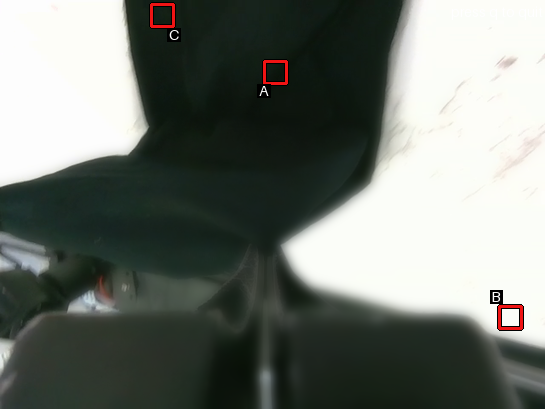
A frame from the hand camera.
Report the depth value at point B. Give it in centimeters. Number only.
28.8
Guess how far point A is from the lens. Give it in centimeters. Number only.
29.2
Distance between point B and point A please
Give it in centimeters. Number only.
29.7
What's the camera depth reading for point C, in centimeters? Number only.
31.9
